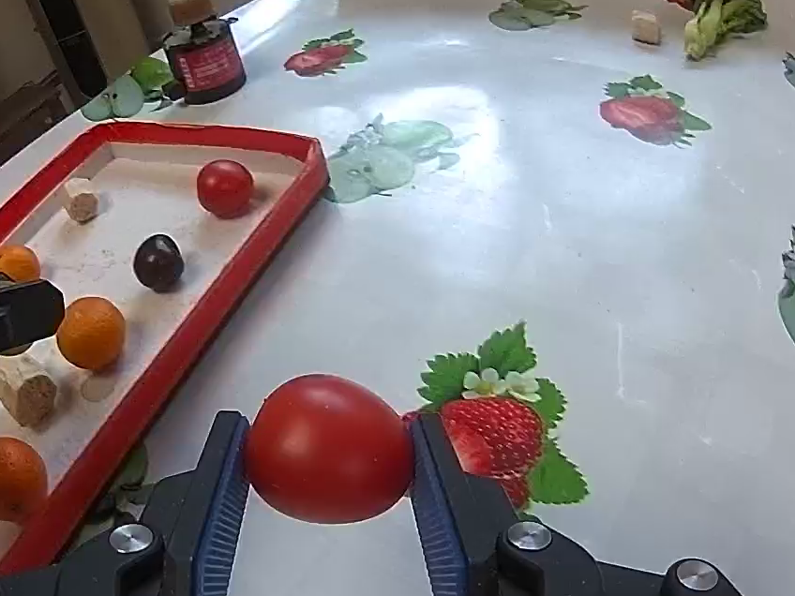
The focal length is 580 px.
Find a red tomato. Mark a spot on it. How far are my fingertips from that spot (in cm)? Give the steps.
Where the fingertips would meet: pixel (329, 439), depth: about 12.9 cm
Red tomato: pixel (327, 453), depth: about 10.5 cm
Ahead = object depth - fingertip depth = 10.5 - 12.9 = -2.4 cm
Right of the fingertips: about 0.0 cm
Down from the fingertips: about -0.4 cm
Distance = sqrt(ahead^2 + right^2 + down^2) = sqrt((-2.4)^2 + 0.0^2 + (-0.4)^2) = 2.4 cm
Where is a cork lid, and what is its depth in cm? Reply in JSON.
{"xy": [192, 8], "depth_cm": 39.7}
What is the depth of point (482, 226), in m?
0.277
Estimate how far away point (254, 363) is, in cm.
24.9
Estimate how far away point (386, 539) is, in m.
0.182
